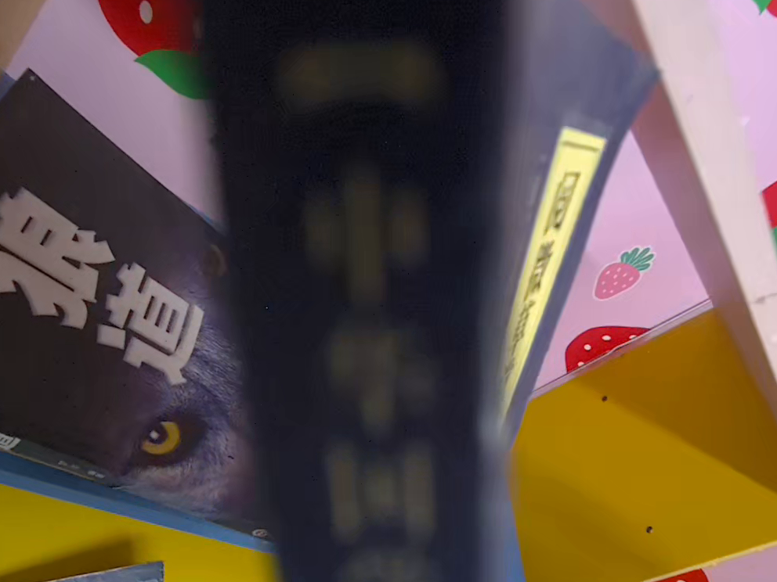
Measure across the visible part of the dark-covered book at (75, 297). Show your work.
Real size ≈ 14.7 cm
Endpoints: (22, 455), (124, 152)
Size in the image = sqrt((124 - 22)^2 + (455 - 152)^2) = 320 px
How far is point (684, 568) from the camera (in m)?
0.428
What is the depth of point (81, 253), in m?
0.233
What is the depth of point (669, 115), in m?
0.126
